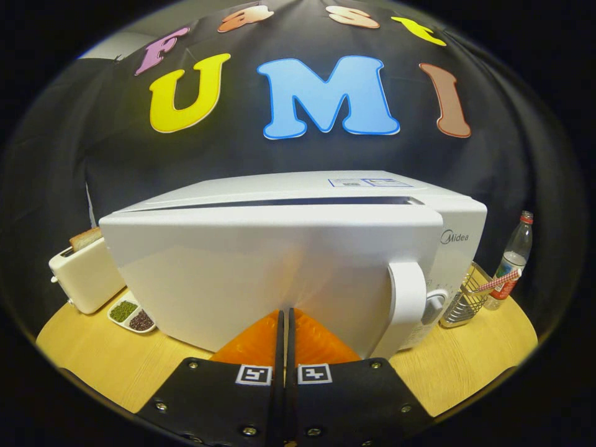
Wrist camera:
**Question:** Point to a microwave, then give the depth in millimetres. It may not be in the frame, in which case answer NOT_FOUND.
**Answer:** (320, 248), 116 mm

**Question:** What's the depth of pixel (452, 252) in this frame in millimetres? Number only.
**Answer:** 127

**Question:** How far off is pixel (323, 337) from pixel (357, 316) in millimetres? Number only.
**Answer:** 47

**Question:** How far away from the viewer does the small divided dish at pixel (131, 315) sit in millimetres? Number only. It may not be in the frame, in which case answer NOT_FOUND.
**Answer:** 261

